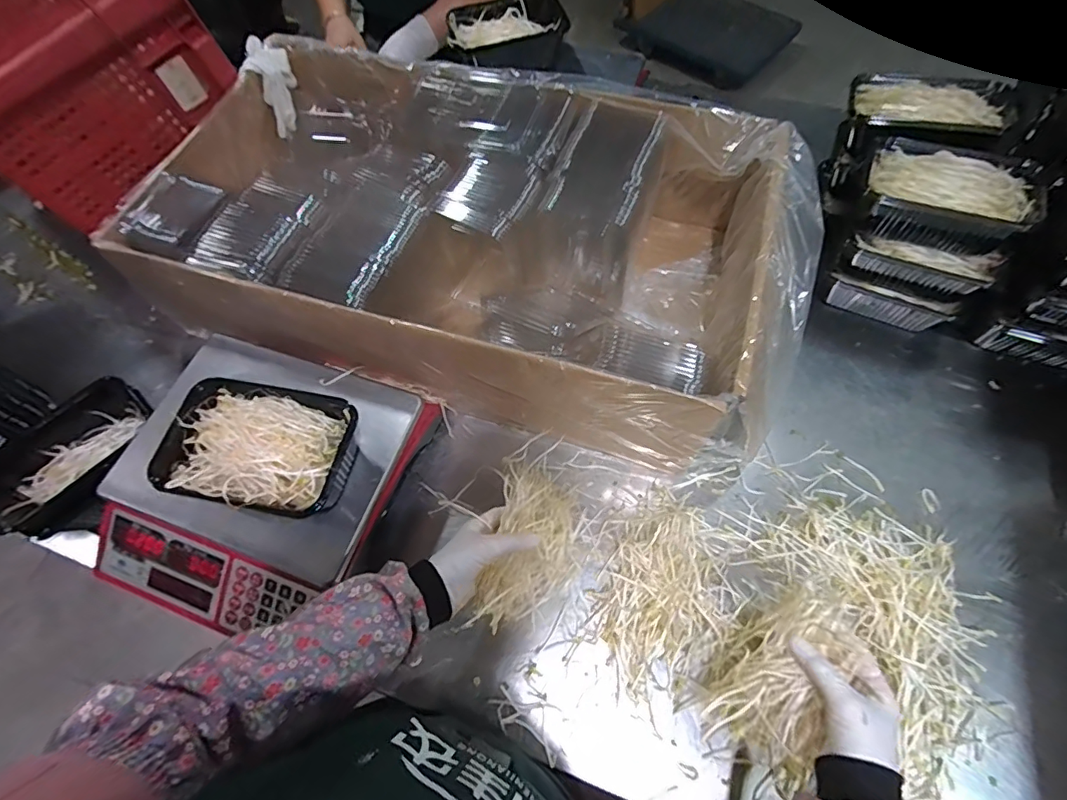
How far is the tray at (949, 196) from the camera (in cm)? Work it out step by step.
Opposite edges: (864, 181), (1042, 218)
True size ≈ 21.8 cm
Size in the image = √((1042 − 864)² + (218 − 181)²) = 182 px
Focal length ≈ 490 px
Depth = focal length × true size ÷ size in the image = 490 × 21.8 ÷ 182 = 58.7 cm
